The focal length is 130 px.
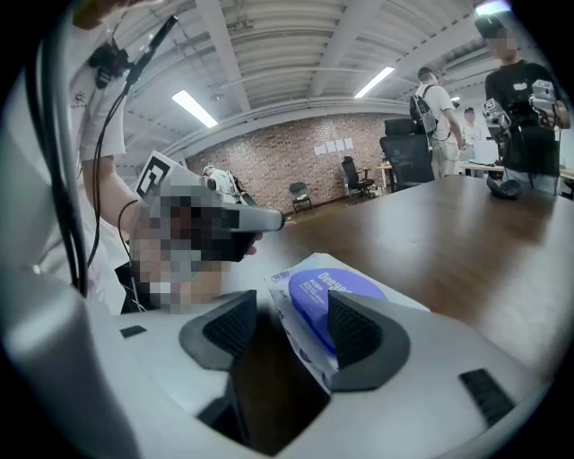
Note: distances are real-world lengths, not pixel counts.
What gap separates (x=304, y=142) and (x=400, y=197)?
3.405 metres

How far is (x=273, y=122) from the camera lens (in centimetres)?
285.0

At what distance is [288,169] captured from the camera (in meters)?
3.299

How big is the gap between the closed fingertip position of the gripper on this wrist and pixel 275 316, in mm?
81

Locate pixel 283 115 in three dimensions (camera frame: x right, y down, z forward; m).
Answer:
(-0.122, -2.754, 2.807)

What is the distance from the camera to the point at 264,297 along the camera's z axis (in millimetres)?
193

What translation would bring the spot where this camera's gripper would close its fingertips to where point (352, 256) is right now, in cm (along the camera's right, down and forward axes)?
(11.5, -0.1, 11.1)

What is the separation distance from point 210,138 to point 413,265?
411.5 centimetres

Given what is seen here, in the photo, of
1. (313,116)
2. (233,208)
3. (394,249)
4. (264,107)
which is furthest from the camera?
(313,116)

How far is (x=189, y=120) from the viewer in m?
2.208

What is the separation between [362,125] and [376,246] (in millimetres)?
4504

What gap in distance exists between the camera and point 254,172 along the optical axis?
3.237 meters

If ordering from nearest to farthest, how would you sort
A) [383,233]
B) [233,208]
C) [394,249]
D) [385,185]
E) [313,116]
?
[233,208] → [394,249] → [383,233] → [313,116] → [385,185]

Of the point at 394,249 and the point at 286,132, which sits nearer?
the point at 394,249

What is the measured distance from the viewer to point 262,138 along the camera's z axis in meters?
3.008

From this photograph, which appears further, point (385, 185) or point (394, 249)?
point (385, 185)

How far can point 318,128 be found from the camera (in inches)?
119.64

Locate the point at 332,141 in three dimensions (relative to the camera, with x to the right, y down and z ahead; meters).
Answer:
(1.147, -2.256, 3.157)

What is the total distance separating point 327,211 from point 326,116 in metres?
2.550

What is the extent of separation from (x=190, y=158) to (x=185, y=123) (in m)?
0.921

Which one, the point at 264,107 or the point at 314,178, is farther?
the point at 314,178

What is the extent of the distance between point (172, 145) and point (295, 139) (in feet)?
9.866

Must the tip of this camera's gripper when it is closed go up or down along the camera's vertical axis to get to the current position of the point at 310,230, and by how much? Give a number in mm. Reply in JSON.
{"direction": "up", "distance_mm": 41}

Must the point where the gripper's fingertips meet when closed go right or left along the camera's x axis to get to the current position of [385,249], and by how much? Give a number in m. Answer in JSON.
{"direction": "right", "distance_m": 0.171}

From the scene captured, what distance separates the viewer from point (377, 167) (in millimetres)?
3418

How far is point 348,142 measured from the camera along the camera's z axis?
3182 millimetres

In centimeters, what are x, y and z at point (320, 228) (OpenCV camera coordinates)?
(8.7, 0.4, 36.6)
